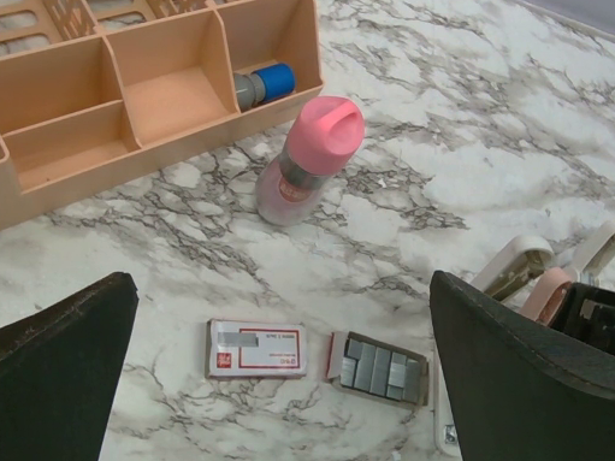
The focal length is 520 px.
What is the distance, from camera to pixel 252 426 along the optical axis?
35.6 centimetres

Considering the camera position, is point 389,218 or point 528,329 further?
point 389,218

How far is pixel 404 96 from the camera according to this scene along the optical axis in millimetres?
512

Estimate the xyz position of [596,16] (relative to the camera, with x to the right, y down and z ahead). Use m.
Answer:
(0.376, -0.279, 0.667)

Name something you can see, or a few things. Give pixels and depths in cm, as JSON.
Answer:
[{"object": "pink-capped bottle", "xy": [309, 159], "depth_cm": 31.9}, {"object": "tray", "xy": [63, 171], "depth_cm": 36.2}, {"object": "sleeve", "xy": [256, 348], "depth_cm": 36.0}]

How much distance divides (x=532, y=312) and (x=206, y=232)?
0.27 meters

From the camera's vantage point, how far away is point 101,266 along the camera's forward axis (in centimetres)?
36.0

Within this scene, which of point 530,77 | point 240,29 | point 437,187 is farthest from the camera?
point 530,77

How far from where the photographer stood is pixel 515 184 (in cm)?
52.1

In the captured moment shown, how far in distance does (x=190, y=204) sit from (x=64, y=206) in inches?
3.49

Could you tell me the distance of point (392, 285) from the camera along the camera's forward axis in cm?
43.2

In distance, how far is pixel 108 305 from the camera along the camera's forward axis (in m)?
0.13

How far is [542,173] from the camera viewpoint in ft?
1.77

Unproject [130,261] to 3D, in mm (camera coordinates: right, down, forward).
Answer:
(-125, 22, 368)

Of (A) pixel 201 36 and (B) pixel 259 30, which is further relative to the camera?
(B) pixel 259 30

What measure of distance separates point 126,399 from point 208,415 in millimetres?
54

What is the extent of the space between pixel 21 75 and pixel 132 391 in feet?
0.69

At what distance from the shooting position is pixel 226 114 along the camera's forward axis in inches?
15.93
